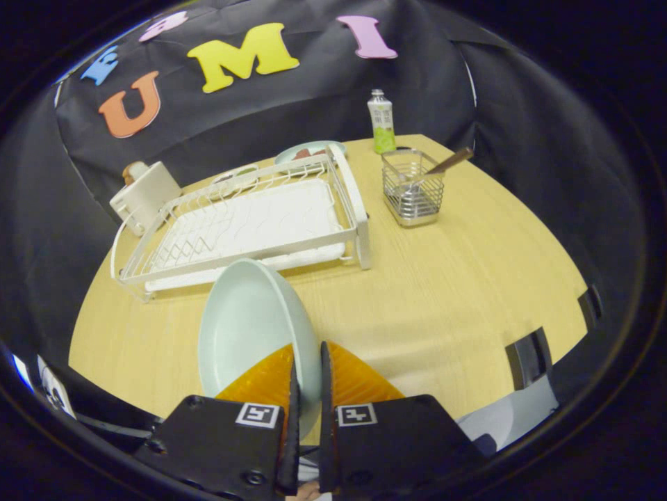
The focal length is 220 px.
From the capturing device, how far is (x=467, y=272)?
257mm

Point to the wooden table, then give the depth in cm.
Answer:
(459,292), 23.9 cm

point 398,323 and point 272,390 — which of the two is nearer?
point 272,390

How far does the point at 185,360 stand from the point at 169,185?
0.574 m

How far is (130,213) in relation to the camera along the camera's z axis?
384 mm

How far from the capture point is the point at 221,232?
0.395 m

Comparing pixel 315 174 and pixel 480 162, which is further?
pixel 480 162

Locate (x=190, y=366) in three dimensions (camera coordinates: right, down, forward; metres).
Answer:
(-0.179, 0.171, 0.205)

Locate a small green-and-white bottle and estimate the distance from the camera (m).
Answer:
(381,122), 0.450 m

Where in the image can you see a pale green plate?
(247, 330)

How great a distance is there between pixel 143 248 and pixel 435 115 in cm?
102.1

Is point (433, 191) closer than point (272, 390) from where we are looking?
No

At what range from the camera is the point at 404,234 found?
12.80 inches

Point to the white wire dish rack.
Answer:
(251,226)

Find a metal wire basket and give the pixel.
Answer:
[413,186]

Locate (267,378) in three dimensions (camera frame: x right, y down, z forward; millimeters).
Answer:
(-31, 73, 91)

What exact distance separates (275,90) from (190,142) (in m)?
0.379

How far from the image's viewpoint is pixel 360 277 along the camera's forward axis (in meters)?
0.282

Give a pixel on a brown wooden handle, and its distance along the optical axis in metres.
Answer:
(445, 165), 0.239 metres

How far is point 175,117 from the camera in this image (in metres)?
0.503

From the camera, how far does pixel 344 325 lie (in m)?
0.232

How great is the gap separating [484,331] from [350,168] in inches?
18.81

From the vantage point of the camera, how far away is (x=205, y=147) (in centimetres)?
64.1
